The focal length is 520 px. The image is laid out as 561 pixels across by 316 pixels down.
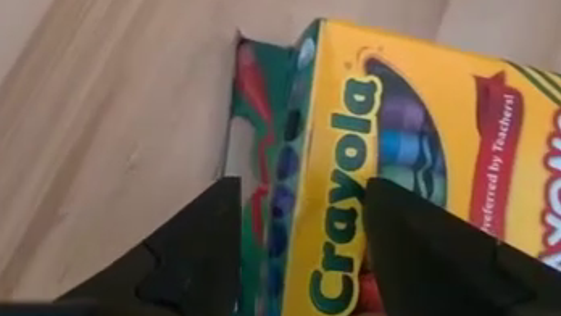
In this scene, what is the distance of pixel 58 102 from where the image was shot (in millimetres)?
113

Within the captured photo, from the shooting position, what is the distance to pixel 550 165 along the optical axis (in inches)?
4.42

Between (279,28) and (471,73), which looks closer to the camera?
(471,73)

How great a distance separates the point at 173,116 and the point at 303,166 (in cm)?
3.8

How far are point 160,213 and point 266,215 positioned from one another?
0.03 m

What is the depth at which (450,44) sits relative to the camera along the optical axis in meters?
0.14

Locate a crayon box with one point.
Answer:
(463, 207)

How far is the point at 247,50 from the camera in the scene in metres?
0.12

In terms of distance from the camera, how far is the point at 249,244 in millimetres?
110

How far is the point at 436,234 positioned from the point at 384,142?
0.03 m

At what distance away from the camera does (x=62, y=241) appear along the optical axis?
4.42 inches

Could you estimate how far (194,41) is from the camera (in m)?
0.12

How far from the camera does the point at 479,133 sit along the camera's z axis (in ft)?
0.35

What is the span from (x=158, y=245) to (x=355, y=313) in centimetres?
4.2

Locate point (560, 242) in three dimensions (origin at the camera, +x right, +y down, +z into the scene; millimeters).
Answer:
(58, 17, 111)

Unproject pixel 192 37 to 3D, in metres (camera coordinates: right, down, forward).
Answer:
(-0.021, -0.029, 0.122)

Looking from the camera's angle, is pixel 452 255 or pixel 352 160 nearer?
pixel 452 255

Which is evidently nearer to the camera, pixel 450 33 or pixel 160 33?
pixel 160 33
